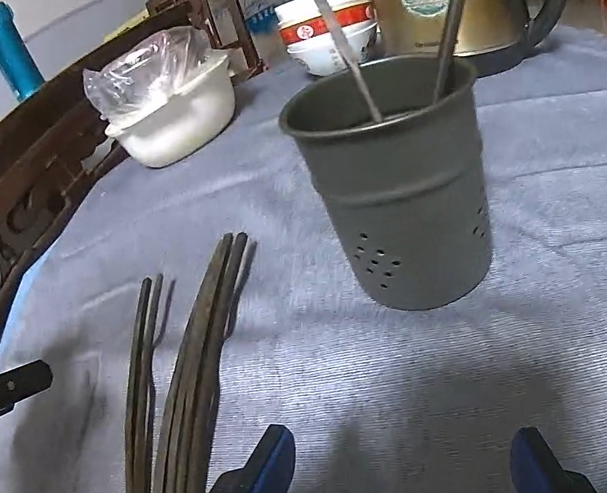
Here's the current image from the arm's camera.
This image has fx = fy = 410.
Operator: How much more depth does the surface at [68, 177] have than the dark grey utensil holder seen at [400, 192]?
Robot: 44.3 cm more distance.
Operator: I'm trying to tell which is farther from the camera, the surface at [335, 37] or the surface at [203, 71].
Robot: Probably the surface at [203, 71].
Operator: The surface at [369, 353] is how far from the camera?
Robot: Roughly 18.3 cm.
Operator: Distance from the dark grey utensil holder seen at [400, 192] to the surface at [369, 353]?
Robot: Estimated: 7.8 cm.
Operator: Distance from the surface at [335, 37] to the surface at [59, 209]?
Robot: Roughly 56.8 cm in a straight line.
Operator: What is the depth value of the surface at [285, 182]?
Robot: The surface at [285, 182] sits about 33.4 cm away.
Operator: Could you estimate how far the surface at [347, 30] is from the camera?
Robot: Around 43.2 cm.
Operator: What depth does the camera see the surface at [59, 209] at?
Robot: 57.7 cm.
